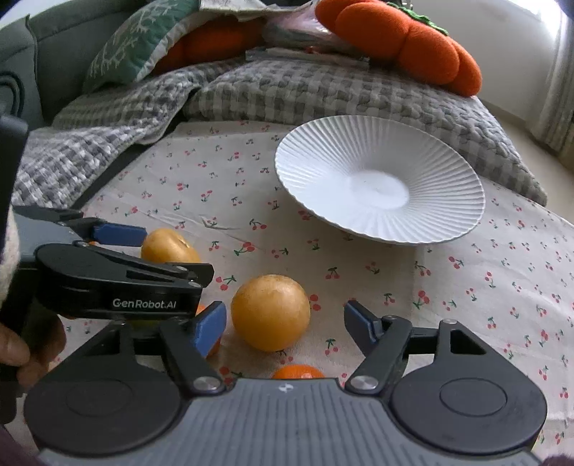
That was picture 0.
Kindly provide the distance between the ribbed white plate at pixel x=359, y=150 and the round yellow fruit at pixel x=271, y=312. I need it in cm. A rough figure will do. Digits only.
23
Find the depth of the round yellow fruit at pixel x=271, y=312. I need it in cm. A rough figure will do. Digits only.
15
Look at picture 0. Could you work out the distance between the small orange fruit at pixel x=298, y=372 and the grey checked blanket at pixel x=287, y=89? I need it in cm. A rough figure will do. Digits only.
37
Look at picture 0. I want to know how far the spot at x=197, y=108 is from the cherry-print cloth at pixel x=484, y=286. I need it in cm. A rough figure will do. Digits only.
47
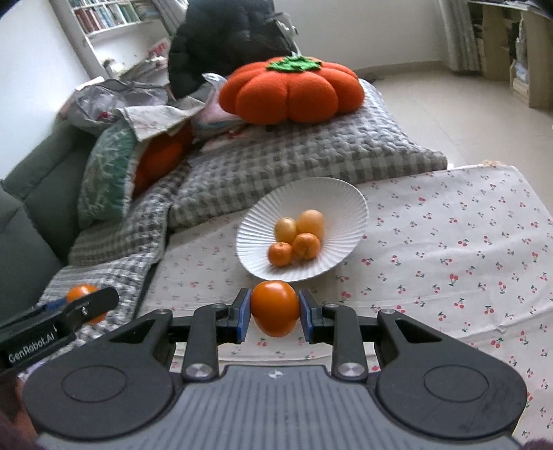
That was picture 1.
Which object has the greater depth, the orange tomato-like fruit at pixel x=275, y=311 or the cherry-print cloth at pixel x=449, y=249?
cherry-print cloth
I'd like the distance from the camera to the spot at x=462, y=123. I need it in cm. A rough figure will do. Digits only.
106
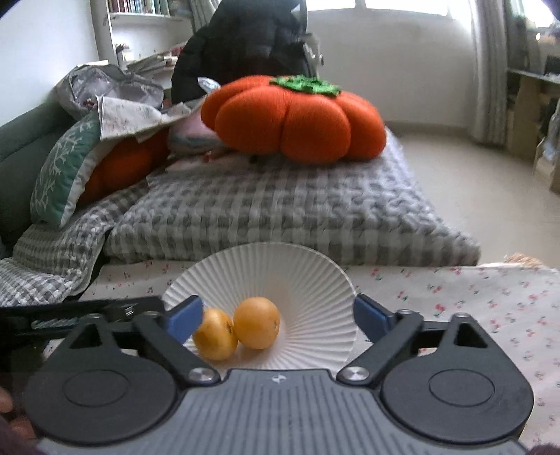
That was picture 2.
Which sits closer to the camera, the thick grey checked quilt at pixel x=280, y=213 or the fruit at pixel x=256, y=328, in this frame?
fruit
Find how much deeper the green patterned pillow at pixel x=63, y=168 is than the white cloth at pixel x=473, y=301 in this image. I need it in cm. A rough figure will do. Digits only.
16
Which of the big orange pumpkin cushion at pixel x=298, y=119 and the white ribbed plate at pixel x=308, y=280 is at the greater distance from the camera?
big orange pumpkin cushion
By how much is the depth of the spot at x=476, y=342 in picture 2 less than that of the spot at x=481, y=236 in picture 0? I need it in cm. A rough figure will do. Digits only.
17
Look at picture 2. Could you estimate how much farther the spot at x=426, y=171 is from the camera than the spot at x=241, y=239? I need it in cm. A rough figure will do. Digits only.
98
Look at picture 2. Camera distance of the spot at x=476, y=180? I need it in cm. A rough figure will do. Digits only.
117
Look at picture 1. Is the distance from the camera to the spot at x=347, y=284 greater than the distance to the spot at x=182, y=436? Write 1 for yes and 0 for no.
1
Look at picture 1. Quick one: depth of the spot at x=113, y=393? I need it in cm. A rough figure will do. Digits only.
4
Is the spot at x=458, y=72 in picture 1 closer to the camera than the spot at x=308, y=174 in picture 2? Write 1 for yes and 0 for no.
0
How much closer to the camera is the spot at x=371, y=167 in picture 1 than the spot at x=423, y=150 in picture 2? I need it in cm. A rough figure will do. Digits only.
113
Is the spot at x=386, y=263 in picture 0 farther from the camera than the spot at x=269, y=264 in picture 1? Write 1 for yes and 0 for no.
0
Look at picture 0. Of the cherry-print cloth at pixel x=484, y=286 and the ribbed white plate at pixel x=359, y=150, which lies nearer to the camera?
cherry-print cloth
